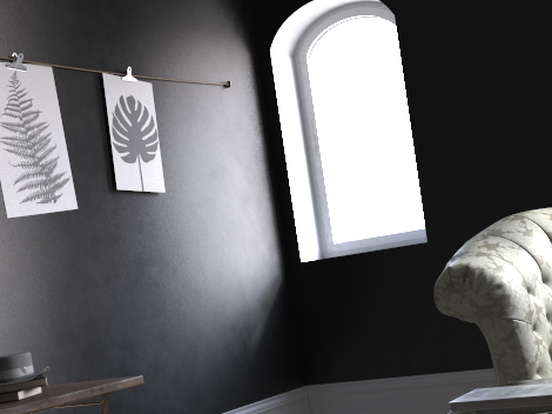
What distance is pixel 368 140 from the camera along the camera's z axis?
6532mm

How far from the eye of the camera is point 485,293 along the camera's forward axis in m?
4.11

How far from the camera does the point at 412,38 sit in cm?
603

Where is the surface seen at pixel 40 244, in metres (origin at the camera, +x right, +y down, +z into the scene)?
(-1.02, 0.16, 4.51)

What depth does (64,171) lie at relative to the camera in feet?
15.5

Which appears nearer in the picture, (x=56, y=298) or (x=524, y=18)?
(x=56, y=298)

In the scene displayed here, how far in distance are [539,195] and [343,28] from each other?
68.0 inches

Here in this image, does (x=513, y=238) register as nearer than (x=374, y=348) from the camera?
Yes

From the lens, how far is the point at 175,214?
5448 mm

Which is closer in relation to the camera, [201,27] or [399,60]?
[201,27]

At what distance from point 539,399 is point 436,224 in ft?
11.9

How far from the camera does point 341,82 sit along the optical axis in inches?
261

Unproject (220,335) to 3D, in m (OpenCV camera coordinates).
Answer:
(-0.30, 0.70, 5.62)

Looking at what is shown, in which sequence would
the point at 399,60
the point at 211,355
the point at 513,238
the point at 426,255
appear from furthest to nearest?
the point at 399,60 → the point at 426,255 → the point at 211,355 → the point at 513,238

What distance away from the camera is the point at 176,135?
559cm

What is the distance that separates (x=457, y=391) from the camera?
587 cm

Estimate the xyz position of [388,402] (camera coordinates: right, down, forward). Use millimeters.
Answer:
(663, 1154, 6079)

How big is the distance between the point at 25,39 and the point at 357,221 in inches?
104

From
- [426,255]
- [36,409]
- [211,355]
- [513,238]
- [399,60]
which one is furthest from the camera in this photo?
[399,60]

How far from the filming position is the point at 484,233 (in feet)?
15.1

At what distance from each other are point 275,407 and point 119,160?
5.92ft

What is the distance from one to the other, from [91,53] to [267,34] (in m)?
1.68

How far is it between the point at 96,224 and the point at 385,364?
211 cm
